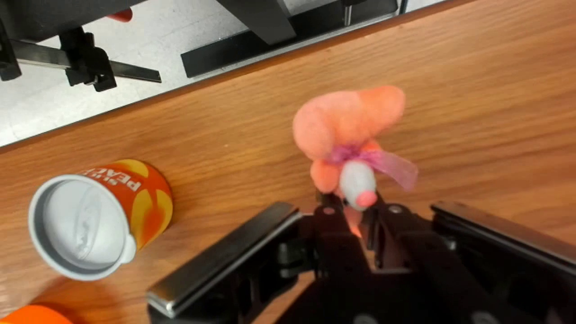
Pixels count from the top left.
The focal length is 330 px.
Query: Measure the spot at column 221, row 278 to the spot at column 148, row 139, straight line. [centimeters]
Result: approx 17.3 cm
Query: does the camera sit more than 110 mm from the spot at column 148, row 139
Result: yes
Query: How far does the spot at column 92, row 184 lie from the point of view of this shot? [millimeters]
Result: Roughly 190 mm from the viewpoint.
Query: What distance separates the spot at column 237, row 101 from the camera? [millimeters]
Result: Approximately 221 mm.
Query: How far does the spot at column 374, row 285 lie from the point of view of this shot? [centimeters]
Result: I'd say 8.2 cm.
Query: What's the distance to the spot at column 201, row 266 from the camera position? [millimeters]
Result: It's about 97 mm away.
